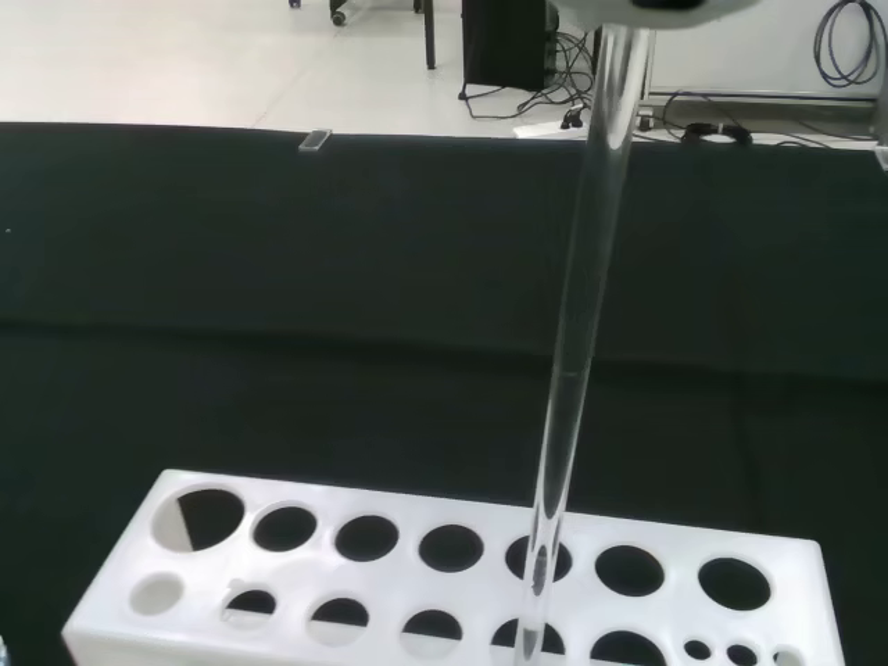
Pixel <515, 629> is 8.7 cm above the table.
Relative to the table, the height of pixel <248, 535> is 8.9 cm.
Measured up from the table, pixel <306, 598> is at 8.9 cm.
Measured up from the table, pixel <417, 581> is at 8.9 cm.
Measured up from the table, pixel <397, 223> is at 0.0 cm.
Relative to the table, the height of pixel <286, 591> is 8.9 cm.
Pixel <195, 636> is 8.9 cm above the table.
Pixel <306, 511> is 8.5 cm above the table.
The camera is 30.5 cm above the table.
